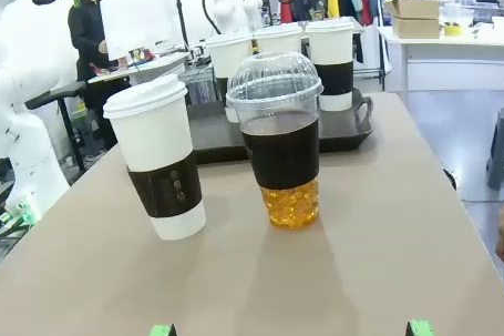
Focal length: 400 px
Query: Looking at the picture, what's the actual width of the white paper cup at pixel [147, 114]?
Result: 7.1 centimetres.
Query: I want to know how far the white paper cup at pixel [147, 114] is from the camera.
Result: 34.9 centimetres.
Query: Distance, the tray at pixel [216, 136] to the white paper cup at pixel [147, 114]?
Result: 35.8 centimetres.
